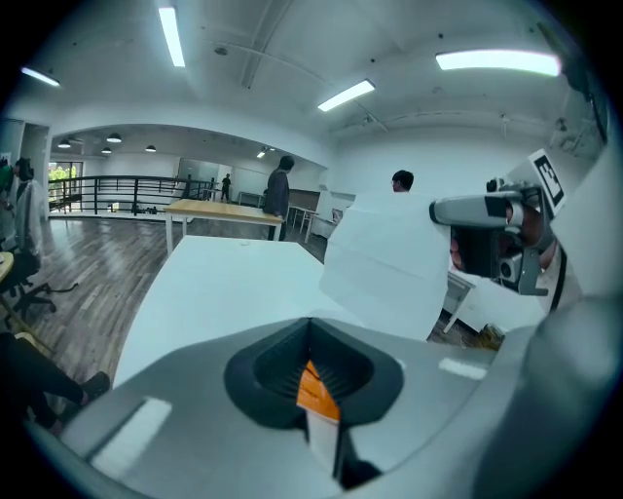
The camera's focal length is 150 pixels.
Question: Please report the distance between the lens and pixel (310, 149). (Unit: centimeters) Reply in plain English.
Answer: From the lens, pixel (310, 149) is about 306.9cm away.

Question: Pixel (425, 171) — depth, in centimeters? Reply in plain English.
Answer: Seen from the camera, pixel (425, 171) lies at a depth of 180.2cm.

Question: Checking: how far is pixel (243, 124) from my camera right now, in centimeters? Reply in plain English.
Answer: The distance from the camera to pixel (243, 124) is 226.2cm.

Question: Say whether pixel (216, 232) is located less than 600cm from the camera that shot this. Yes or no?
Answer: Yes

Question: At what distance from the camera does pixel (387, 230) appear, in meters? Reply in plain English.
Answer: In camera coordinates, pixel (387, 230) has a depth of 0.140m.

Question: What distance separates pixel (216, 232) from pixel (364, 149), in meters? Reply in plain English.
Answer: From pixel (216, 232) to pixel (364, 149) it is 3.472m.

